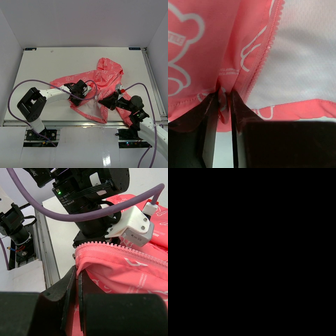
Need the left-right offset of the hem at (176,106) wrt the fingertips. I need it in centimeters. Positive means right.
-4.5
